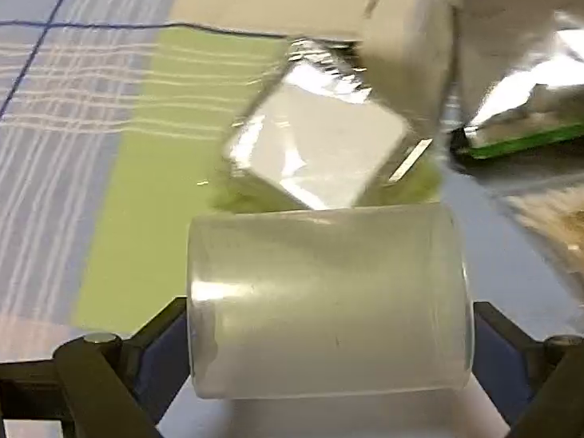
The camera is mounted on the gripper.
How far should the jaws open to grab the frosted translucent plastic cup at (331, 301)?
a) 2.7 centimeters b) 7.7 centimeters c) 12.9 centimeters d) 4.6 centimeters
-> d
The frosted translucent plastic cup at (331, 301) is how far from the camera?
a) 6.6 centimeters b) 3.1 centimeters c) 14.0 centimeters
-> c
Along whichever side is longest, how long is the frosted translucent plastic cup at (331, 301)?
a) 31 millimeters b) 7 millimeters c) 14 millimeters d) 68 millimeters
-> d
